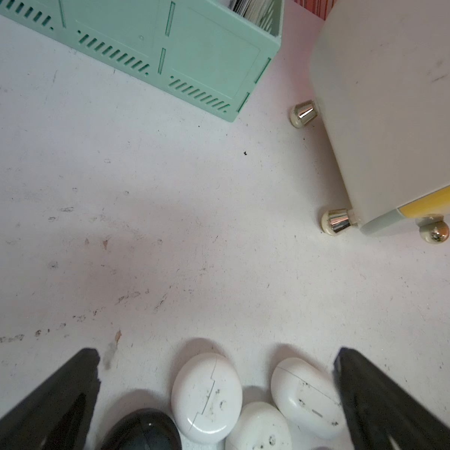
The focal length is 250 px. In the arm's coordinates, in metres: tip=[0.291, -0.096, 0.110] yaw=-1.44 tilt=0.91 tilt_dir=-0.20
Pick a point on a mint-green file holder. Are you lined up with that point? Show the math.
Mint-green file holder: at (186, 45)
Spot straight below the gripper: (164, 347)
Offset right in the picture ~ -0.010 m, after correcting for the viewing angle (in raw pixels, the point is right of the landing spot)
Offset up in the picture ~ 0.210 m
Picture right, in the arm's axes = (cos(yaw), sin(yaw)) = (cos(-1.44), sin(-1.44)) = (0.130, -0.991)
Picture up, in the arm's axes = (-sin(yaw), cos(yaw)) = (0.991, 0.130)
Move = offset right * picture right + offset up * picture up = -0.010 * (0.130, -0.991) + 0.210 * (0.991, 0.130) = (0.207, 0.037) m
Goal = tip + move = (0.291, -0.096) + (0.207, 0.037) = (0.498, -0.059) m
Distance to move = sqrt(0.207**2 + 0.037**2) = 0.210 m
Lined up (within 0.02 m)? 0.210 >= 0.02, so no
